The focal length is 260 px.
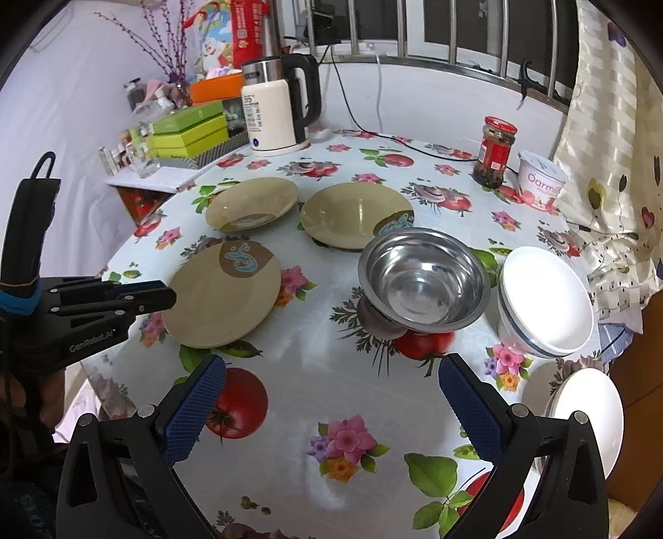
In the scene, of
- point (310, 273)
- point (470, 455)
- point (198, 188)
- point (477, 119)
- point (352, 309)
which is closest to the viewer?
point (470, 455)

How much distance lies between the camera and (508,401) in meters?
0.172

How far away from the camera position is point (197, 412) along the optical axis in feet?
0.253

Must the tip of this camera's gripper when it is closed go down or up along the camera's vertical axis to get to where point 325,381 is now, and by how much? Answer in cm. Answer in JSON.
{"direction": "down", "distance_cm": 4.8}

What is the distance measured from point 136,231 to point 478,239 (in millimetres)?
583

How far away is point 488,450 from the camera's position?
58 mm

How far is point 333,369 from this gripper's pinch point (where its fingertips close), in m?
0.092

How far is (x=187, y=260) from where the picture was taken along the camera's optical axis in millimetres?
317

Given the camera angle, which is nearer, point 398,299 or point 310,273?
point 398,299

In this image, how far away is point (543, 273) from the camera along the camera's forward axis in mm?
185

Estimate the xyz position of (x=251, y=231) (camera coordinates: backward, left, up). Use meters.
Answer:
(-0.341, 0.111, 0.070)

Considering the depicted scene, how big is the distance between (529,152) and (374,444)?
56.9cm

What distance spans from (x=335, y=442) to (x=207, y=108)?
0.741m

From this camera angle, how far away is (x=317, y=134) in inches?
23.58

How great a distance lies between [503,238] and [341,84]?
64.5cm

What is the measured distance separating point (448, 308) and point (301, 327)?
0.148 meters

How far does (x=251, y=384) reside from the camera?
207mm

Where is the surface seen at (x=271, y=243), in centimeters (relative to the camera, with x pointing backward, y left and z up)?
(-32.1, 7.6, 5.0)

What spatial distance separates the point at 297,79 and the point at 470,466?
0.663 metres

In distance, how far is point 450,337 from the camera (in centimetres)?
22.1

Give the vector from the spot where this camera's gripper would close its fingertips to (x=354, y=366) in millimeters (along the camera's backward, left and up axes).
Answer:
(-84, -20, -37)

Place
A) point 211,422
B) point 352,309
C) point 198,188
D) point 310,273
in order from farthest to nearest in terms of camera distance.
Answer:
point 198,188 → point 310,273 → point 352,309 → point 211,422

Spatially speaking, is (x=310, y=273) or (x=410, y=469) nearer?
(x=410, y=469)

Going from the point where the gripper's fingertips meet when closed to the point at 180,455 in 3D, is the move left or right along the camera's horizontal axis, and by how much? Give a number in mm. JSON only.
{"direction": "left", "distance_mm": 52}

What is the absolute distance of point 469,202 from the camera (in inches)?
14.39

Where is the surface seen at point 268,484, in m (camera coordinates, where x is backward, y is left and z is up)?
(-0.149, 0.049, -0.159)

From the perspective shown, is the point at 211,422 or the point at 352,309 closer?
the point at 211,422
